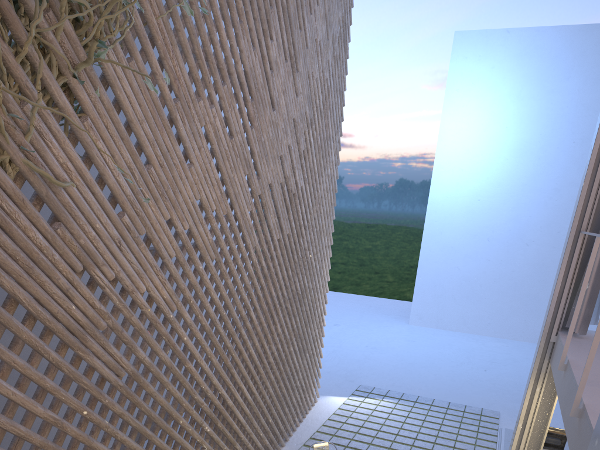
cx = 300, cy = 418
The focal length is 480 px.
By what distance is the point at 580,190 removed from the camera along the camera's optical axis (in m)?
2.32

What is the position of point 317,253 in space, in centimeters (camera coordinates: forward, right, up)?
(416, 15, 143)

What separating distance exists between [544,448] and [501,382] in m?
2.44

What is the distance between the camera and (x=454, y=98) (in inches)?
295

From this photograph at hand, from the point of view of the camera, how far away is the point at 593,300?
2.29 metres

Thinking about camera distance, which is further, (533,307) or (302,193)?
(533,307)

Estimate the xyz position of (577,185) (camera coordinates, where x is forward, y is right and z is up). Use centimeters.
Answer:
(728, 419, 352)

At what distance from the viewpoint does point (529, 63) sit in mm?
6993

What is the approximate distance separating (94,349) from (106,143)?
64cm

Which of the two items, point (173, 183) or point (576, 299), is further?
point (576, 299)

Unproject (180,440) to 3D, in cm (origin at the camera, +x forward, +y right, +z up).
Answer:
(229, -57, -10)

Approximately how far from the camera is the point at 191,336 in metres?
2.35

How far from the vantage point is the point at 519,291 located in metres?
8.08

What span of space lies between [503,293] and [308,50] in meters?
6.18

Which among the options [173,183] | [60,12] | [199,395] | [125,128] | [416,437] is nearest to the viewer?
[60,12]

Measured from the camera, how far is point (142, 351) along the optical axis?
1.86 m

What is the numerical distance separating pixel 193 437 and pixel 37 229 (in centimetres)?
131

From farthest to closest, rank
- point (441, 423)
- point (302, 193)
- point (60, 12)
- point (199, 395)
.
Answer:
point (441, 423), point (302, 193), point (199, 395), point (60, 12)

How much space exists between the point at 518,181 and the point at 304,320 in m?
5.59

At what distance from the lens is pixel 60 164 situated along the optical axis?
1.34 metres

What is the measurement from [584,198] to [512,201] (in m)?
6.25

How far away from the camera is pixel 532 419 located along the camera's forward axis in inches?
108

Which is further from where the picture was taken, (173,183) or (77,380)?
(173,183)
